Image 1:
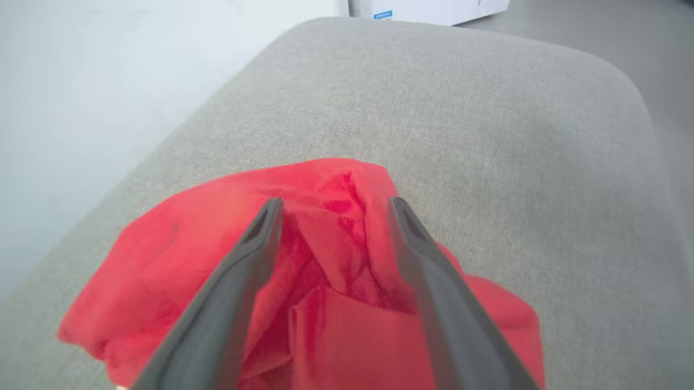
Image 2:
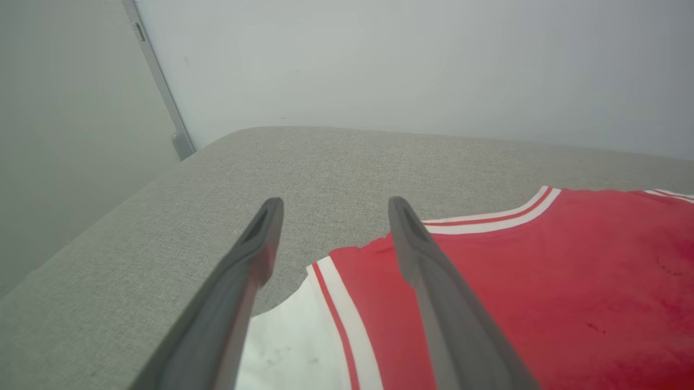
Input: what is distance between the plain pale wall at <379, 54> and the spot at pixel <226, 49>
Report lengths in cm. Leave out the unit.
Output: 35.7
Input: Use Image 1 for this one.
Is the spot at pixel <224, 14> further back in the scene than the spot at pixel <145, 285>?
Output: yep
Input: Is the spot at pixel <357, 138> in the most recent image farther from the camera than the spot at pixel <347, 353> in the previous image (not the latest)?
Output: yep
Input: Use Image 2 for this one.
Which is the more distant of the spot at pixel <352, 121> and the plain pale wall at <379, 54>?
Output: spot at pixel <352, 121>
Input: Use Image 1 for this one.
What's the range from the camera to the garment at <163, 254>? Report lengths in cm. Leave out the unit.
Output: 13.0
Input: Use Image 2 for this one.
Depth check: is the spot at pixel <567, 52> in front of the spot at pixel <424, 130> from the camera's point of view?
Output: yep
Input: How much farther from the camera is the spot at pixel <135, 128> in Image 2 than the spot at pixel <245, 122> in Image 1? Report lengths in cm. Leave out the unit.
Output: 35.6
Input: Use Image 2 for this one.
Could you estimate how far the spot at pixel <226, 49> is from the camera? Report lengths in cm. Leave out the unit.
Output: 60.4
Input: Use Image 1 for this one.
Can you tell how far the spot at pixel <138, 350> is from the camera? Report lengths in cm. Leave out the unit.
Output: 12.8
